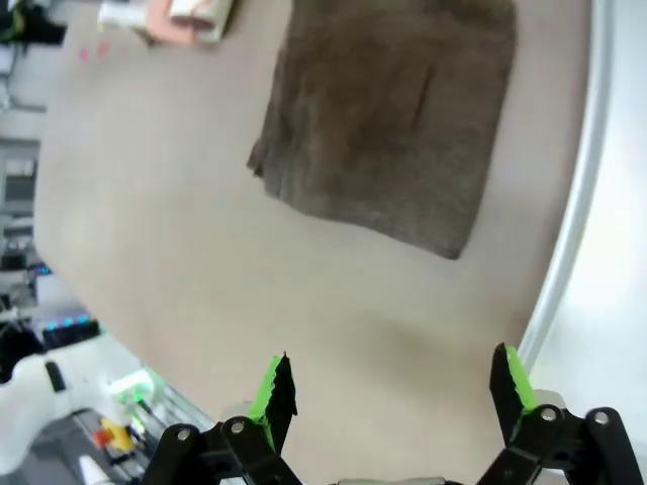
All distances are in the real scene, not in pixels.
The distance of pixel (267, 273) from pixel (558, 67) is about 244 mm.
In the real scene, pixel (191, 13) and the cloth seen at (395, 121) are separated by 186 mm, point to point.
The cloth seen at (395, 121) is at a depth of 206 mm.
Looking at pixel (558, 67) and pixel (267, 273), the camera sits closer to pixel (558, 67).
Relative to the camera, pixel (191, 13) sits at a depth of 236 mm.
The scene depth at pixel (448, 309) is 211 mm.
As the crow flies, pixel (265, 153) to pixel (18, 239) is 2002 mm.
